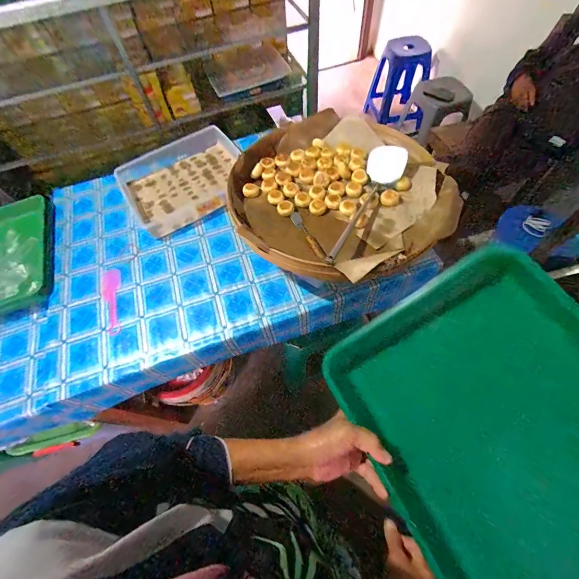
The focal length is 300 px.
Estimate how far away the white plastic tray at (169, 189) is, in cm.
94.4
